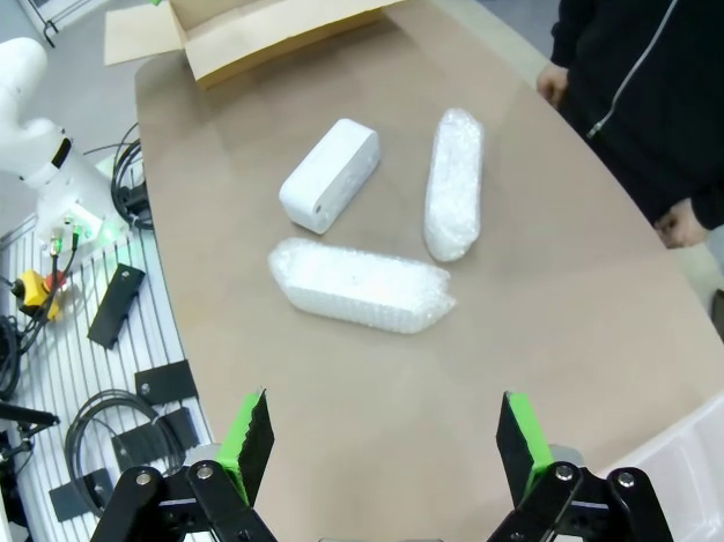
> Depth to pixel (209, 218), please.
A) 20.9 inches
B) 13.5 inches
A) 20.9 inches
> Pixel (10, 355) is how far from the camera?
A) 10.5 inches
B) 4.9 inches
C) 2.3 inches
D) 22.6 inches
D) 22.6 inches
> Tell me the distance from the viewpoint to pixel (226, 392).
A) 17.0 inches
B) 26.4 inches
A) 17.0 inches
